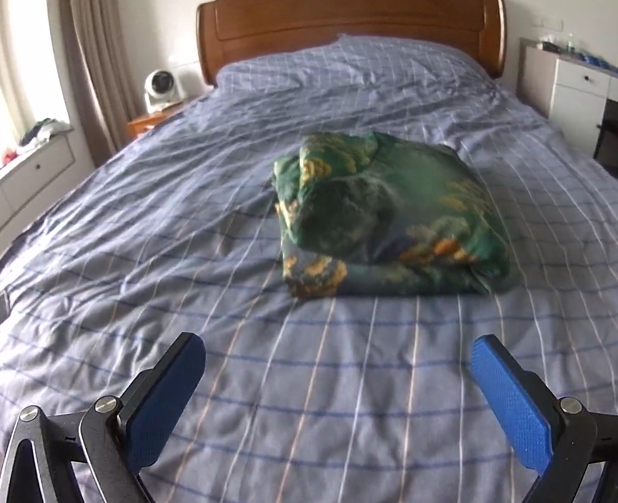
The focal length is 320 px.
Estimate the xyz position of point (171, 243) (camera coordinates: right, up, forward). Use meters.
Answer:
(-0.204, 0.011, 0.441)

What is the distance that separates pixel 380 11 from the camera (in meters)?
1.32

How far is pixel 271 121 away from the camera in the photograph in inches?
34.82

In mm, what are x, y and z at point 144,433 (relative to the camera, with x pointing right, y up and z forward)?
(-43, -47, 65)

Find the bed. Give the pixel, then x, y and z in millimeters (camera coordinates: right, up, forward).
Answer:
(215,224), at (-140, 40, 462)

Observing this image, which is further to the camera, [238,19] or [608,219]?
[238,19]

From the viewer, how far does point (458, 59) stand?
119.9 centimetres

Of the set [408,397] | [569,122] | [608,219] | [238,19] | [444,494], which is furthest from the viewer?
[238,19]

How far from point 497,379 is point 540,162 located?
0.71 m

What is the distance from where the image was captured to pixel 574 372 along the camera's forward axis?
0.724 feet

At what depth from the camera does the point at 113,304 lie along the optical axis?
1.170 ft

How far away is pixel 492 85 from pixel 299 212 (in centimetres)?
144.9

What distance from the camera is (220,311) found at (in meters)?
0.34

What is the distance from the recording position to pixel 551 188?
477mm

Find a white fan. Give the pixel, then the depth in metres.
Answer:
(160,87), 1.719 metres

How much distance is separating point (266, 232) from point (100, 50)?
7.028ft

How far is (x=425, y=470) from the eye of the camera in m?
0.19

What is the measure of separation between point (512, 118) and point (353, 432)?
40.87 inches

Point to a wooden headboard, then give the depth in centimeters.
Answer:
[349, 22], 138.5 centimeters

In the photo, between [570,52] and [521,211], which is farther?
[570,52]
